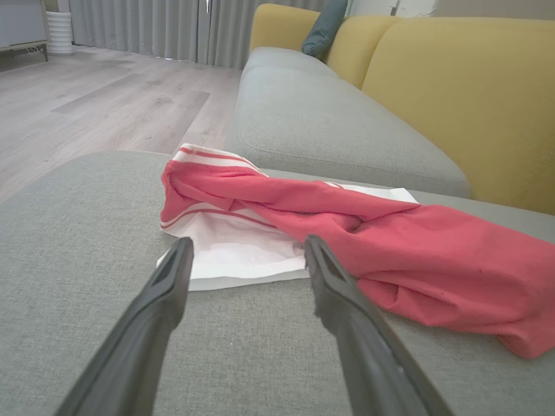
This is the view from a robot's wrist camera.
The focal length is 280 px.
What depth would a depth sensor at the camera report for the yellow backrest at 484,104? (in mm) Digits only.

732

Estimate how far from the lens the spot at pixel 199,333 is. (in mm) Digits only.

179

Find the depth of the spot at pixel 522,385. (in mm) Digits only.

196

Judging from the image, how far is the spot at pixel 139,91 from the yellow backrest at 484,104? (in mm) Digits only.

2016

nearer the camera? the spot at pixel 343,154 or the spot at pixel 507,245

spot at pixel 507,245

